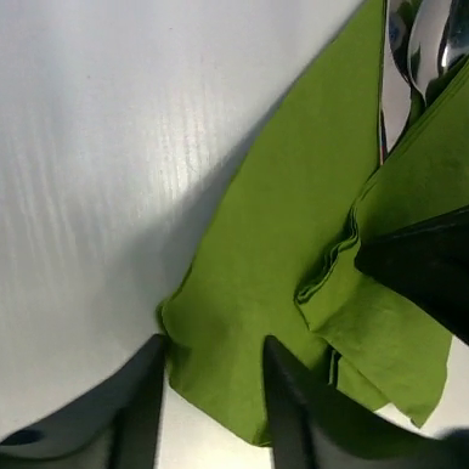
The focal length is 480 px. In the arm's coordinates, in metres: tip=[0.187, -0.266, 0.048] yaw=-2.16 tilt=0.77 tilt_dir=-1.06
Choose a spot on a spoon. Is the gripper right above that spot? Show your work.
Spoon: pixel (446, 33)
Spot straight below the gripper: (176, 326)
Gap right in the image ≈ 0.109 m
Gap up in the image ≈ 0.112 m
Image right, in the arm's axes = (cos(yaw), sin(yaw)) = (cos(-2.16), sin(-2.16)) = (-0.556, -0.831)
Image up, in the arm's axes = (-sin(yaw), cos(yaw)) = (0.831, -0.556)
Move = gap right × image right + gap up × image up = 0.109 × (-0.556, -0.831) + 0.112 × (0.831, -0.556) = (0.032, -0.153) m
Goal = tip + move = (0.187, -0.266) + (0.032, -0.153) = (0.219, -0.419) m
Distance to move = √(0.032² + (-0.153)²) = 0.156 m
Lined up (within 0.02 m)? 0.156 ≥ 0.02, so no
